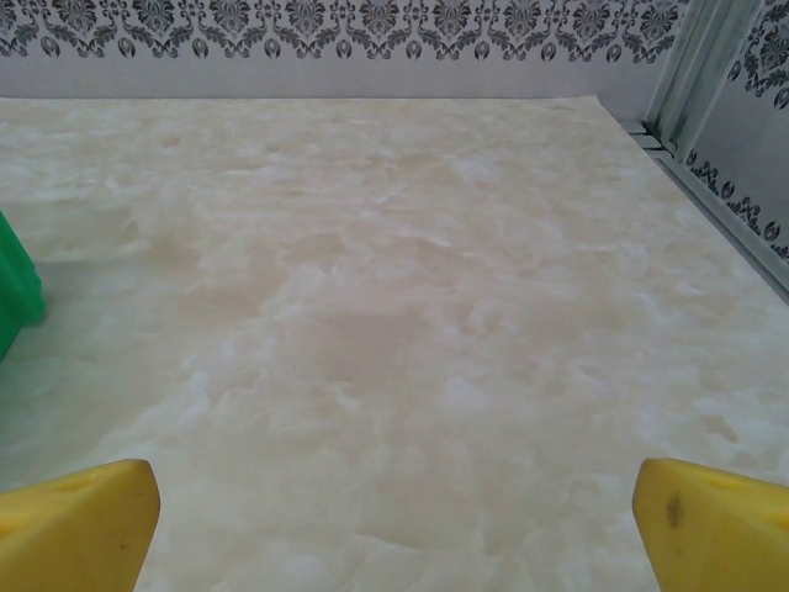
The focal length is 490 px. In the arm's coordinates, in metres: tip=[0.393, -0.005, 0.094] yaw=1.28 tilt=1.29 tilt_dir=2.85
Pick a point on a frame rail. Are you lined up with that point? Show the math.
Frame rail: pixel (707, 199)
Going straight down, the gripper lands: below the image
Offset right in the image: about 0.250 m
Offset up in the image: about 0.293 m
Image right, in the arm's axes = (cos(yaw), sin(yaw)) = (cos(1.28), sin(1.28)) = (0.287, 0.958)
Image up, in the arm's axes = (-sin(yaw), cos(yaw)) = (-0.958, 0.287)
Move = offset right * image right + offset up * image up = 0.250 * (0.287, 0.958) + 0.293 * (-0.958, 0.287) = (-0.209, 0.324) m
Goal = tip + move = (0.393, -0.005) + (-0.209, 0.324) = (0.184, 0.319) m
Distance to move = sqrt((-0.209)^2 + 0.324^2) = 0.386 m
Lined up (within 0.02 m)? 0.386 >= 0.02, so no
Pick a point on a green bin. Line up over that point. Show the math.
Green bin: pixel (15, 290)
Going straight down, the gripper lands: below the image
Offset right in the image: about -0.170 m
Offset up in the image: about 0.119 m
Image right, in the arm's axes = (cos(yaw), sin(yaw)) = (cos(1.28), sin(1.28)) = (0.287, 0.958)
Image up, in the arm's axes = (-sin(yaw), cos(yaw)) = (-0.958, 0.287)
Move = offset right * image right + offset up * image up = -0.170 * (0.287, 0.958) + 0.119 * (-0.958, 0.287) = (-0.163, -0.129) m
Goal = tip + move = (0.393, -0.005) + (-0.163, -0.129) = (0.230, -0.134) m
Distance to move = sqrt((-0.163)^2 + (-0.129)^2) = 0.208 m
Lined up to begin with (within 0.02 m)? 0.208 >= 0.02, so no
